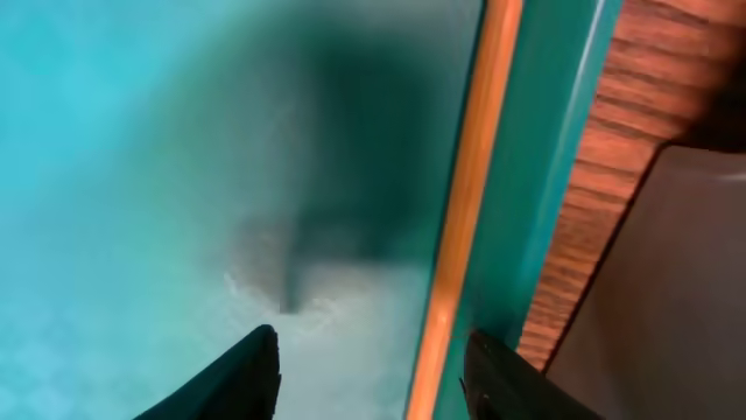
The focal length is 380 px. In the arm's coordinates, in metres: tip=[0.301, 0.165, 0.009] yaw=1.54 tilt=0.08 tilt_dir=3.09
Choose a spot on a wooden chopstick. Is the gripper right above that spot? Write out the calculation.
Wooden chopstick: at (466, 175)
Spot straight below the gripper: (369, 315)
Offset right in the picture ≈ 0.023 m
Offset up in the picture ≈ 0.042 m
Picture right, in the arm's axes = (cos(yaw), sin(yaw)) = (cos(1.54), sin(1.54)) = (0.031, 1.000)
Picture up, in the arm's axes = (-sin(yaw), cos(yaw)) = (-1.000, 0.031)
Move = offset right · picture right + offset up · picture up = 0.023 · (0.031, 1.000) + 0.042 · (-1.000, 0.031) = (-0.041, 0.024) m
New position = tip + move = (0.301, 0.165) + (-0.041, 0.024) = (0.260, 0.189) m
Length of the move = √((-0.041)² + 0.024²) = 0.048 m
Lined up (within 0.02 m)? 0.048 ≥ 0.02, so no
